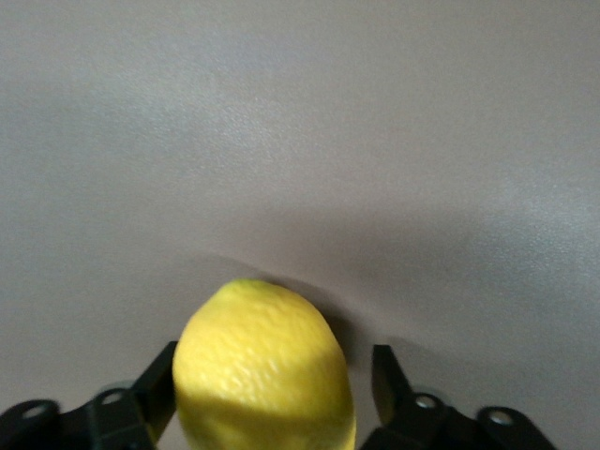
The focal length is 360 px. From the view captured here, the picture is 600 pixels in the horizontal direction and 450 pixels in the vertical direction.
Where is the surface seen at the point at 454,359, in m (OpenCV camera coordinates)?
(0.066, 0.057, 0.157)

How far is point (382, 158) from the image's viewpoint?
0.150 m

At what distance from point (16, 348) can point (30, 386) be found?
2.0 centimetres

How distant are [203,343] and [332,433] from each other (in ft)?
0.168

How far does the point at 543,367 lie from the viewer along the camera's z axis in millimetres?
155

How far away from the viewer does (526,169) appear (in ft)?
0.479

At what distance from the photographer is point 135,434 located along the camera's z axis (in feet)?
0.280

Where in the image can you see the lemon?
(264, 370)

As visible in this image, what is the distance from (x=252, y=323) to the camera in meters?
0.121

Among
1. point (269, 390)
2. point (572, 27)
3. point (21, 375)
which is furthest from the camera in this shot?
point (21, 375)

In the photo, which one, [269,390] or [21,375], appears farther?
[21,375]

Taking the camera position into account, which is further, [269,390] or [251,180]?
[251,180]

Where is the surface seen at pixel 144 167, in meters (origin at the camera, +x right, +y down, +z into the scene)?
(-0.069, -0.027, 0.158)

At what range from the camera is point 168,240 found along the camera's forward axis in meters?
0.161

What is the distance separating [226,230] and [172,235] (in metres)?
0.025

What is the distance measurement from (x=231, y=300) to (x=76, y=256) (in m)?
0.084

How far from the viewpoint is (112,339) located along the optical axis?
16.8 cm

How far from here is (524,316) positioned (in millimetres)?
153
